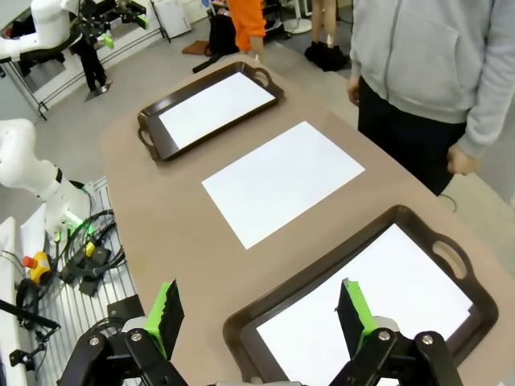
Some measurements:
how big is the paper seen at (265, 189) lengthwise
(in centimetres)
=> 29
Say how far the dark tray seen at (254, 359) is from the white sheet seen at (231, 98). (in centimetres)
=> 68
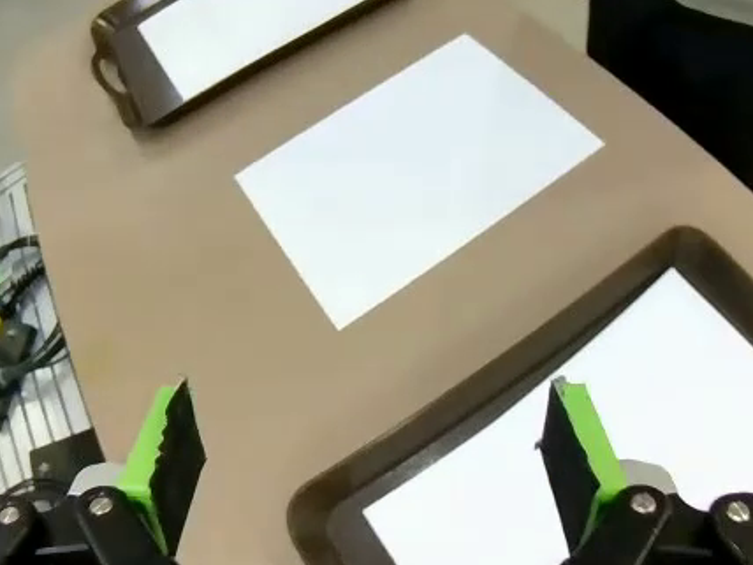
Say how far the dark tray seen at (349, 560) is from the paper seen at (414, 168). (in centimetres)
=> 35
